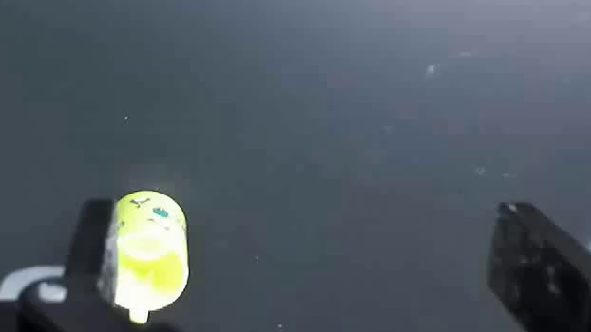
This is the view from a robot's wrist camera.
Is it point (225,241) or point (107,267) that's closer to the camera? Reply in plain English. Between point (225,241) and point (107,267), the one closer to the camera is point (107,267).
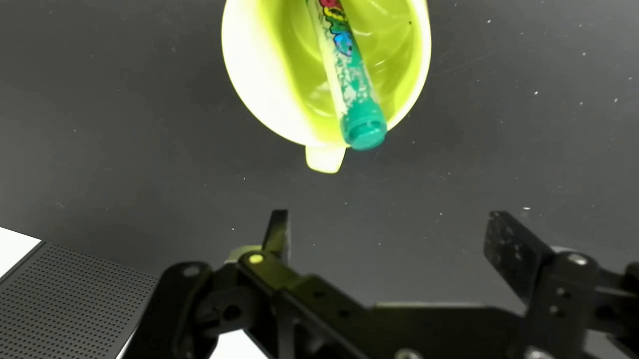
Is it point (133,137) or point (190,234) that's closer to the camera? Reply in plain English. Between point (133,137) and point (190,234), the one closer to the camera is point (133,137).
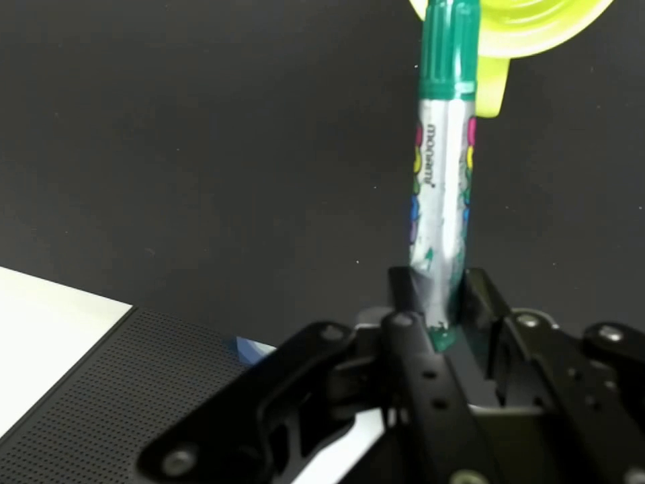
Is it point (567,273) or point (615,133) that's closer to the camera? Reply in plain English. Between point (567,273) and point (615,133), the one closer to the camera is point (615,133).
